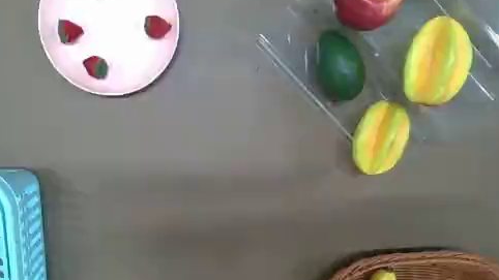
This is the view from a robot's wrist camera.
I'm about to grab one of the star fruits. How wide is it? Tell me briefly.
Answer:
Probably around 7.1cm.
Tell me the actual length of one of the star fruits. Answer in a sentence.
Answer:
It measures roughly 10.4cm.
Guess how far the star fruits is from the lens. Tell me briefly.
Answer:
Roughly 53.8cm.
